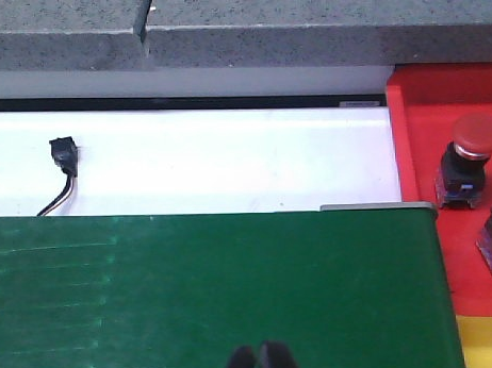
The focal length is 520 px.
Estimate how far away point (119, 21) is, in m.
0.442
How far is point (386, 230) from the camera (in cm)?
34.8
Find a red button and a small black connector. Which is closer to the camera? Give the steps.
Red button: at (478, 133), depth ≈ 37.8 cm
Small black connector: at (64, 149), depth ≈ 47.8 cm
Compare the depths: 37.8 < 47.8
Closer: red button
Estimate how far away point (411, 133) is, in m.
0.485
